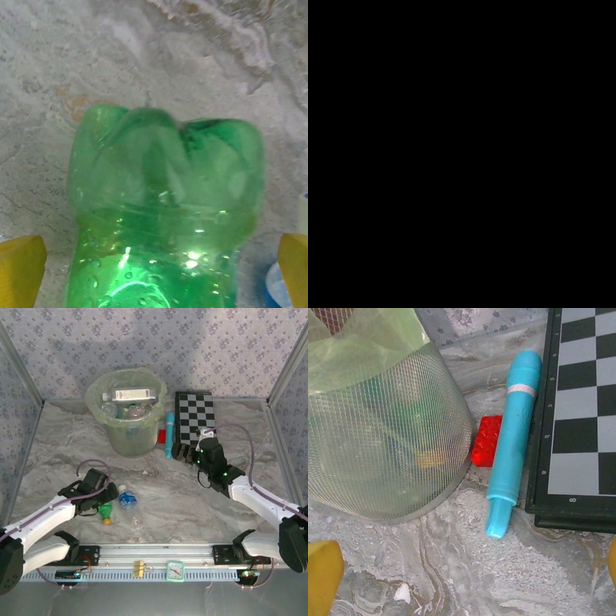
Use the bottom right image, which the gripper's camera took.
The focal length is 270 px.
**Question:** the teal tube seen at (514, 436) less than 100mm from the end effector fingertips
True or false?
**Answer:** False.

**Question:** If I'm looking through this camera, how far away is the small red block seen at (488, 441), in mm? Roughly is fine.
**Answer:** Looks like 321mm.

**Question:** Along the approach direction, how far must the gripper still advance to reach the bin seen at (354, 443), in mm? Roughly is fine.
**Answer:** That'd be 127mm.

**Question:** Say whether the arm needs to shift left or right to align with the small red block seen at (488, 441).
**Answer:** Should be right.

**Question:** Find the left/right offset of the bin seen at (354, 443) relative to the tips of the gripper. Give it in mm. Roughly is fine.
**Answer:** 94mm left to line up with the bin seen at (354, 443).

